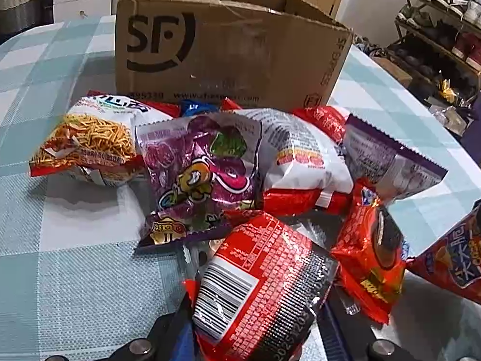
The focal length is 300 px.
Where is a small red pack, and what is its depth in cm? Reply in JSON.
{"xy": [265, 284], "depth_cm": 9.6}
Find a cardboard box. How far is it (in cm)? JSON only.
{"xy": [190, 39], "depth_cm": 21.7}
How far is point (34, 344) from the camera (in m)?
0.12
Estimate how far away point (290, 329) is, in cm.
9.0
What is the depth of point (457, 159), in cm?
37.2
